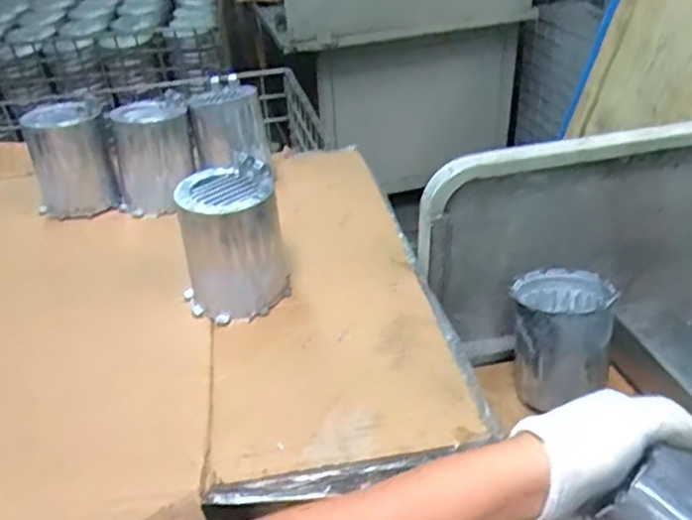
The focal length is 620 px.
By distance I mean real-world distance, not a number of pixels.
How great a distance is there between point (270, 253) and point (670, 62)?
139.8 centimetres

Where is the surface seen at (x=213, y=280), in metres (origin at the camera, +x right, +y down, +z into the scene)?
(-0.120, 0.018, 0.562)

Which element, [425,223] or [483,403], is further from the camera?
[425,223]

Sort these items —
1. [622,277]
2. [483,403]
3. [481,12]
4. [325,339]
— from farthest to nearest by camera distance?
[481,12]
[622,277]
[325,339]
[483,403]

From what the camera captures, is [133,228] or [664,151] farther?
[133,228]

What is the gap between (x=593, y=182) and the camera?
0.63 meters

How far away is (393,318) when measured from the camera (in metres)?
0.56

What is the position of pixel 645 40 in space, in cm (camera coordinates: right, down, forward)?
(76.8, -56.2, 159.3)

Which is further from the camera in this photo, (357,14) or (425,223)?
(357,14)

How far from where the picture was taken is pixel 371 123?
6.634ft

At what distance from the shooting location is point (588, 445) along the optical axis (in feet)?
1.14

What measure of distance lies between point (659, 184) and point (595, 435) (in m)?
0.39

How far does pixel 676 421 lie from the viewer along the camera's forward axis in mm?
356

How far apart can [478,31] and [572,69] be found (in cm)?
40.0

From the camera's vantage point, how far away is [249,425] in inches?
18.48

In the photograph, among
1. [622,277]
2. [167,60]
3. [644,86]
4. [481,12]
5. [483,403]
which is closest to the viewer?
[483,403]

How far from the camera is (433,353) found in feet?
1.70

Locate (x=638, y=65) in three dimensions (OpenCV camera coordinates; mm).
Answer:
(761, -503, 1614)

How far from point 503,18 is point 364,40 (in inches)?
19.37

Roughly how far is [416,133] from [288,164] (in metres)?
1.38

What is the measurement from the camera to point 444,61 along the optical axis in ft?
6.51

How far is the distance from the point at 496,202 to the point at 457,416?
9.42 inches

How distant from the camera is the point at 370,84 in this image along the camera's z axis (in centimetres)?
191.1
